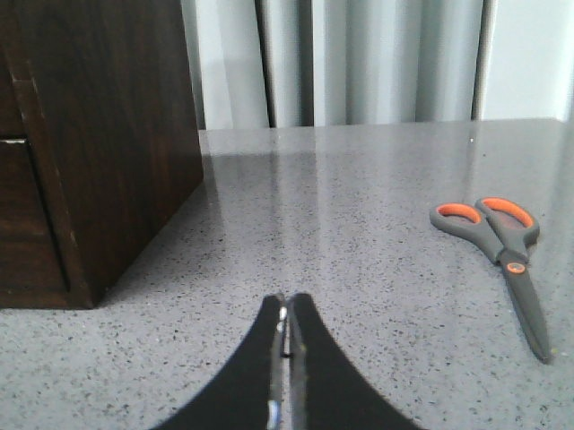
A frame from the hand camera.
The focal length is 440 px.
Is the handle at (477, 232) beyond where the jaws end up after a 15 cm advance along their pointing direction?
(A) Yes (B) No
A
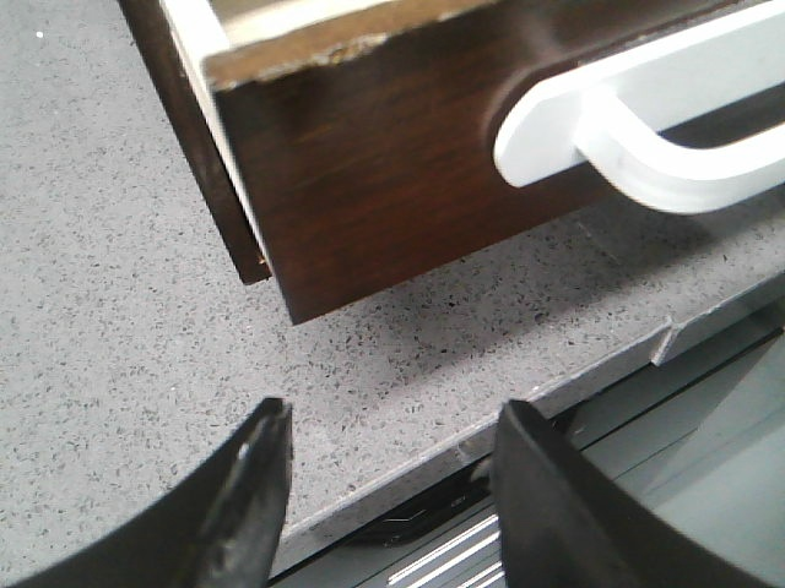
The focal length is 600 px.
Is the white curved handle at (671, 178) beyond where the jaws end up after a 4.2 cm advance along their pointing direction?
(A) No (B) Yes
A
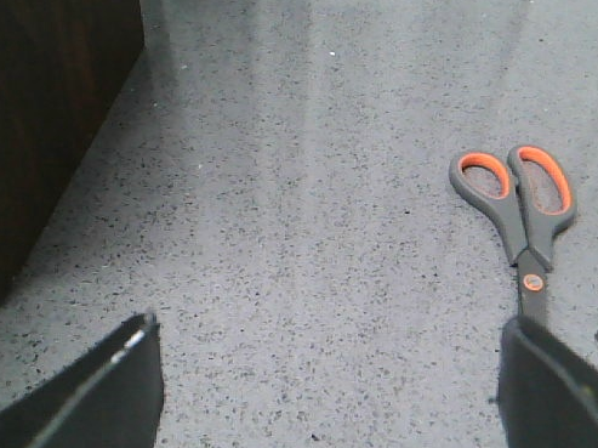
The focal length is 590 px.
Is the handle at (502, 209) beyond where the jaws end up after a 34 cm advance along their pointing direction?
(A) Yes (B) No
B
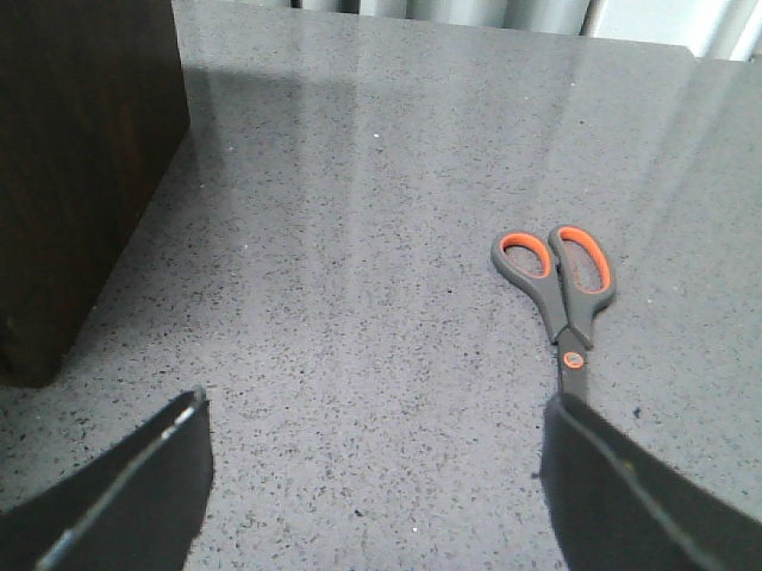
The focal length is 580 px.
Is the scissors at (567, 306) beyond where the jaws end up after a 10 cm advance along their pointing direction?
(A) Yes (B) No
A
